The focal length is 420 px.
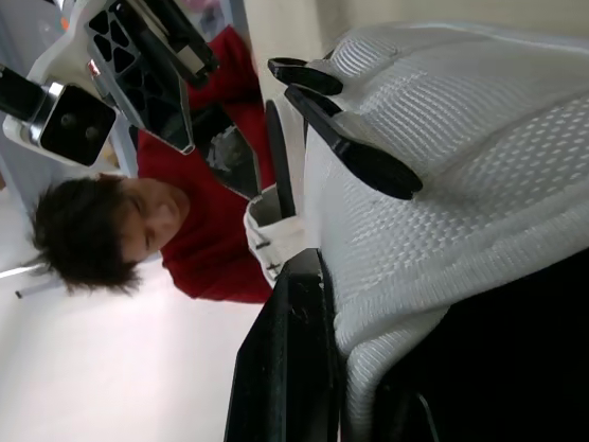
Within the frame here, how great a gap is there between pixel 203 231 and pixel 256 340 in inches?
35.09

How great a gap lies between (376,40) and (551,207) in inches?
2.61

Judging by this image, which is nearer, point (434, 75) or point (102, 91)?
point (434, 75)

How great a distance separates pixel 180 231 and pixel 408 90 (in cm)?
88.2

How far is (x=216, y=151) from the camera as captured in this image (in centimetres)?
23.1

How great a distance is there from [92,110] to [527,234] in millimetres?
229

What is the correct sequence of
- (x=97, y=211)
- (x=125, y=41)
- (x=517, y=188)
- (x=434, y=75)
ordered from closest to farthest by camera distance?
(x=517, y=188) < (x=434, y=75) < (x=125, y=41) < (x=97, y=211)

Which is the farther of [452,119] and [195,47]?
[195,47]

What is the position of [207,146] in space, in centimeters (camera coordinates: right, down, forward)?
(-4.9, -4.1, 23.3)

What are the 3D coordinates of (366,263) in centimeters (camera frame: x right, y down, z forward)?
(1.1, 0.7, 6.5)

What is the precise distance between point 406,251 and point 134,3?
179 mm

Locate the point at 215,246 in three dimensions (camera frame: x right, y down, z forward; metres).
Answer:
(-0.178, 0.058, 0.940)

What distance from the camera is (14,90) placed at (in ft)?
0.632

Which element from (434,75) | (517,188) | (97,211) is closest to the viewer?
(517,188)

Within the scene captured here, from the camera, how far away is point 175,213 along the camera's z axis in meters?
0.856

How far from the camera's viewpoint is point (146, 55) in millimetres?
183

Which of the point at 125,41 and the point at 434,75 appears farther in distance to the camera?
the point at 125,41

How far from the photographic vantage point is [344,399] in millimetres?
59

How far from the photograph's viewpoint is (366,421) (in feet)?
0.192

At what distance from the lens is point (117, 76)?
187 millimetres

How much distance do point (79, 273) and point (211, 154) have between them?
2.200 feet

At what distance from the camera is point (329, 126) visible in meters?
0.075

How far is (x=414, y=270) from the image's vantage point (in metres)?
0.058
